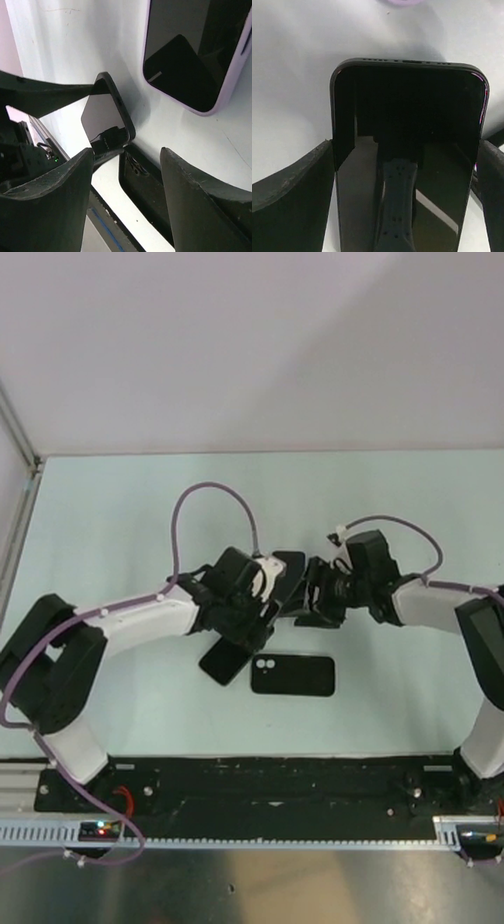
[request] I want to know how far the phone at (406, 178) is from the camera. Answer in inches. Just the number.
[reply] 5.7
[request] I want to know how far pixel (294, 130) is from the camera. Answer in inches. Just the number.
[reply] 6.6
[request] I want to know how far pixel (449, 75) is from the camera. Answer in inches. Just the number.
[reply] 4.7
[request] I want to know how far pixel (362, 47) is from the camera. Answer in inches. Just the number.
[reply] 5.9
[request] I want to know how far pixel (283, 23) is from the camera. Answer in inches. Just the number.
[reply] 5.8
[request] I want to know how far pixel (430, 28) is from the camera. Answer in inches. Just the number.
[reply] 5.6
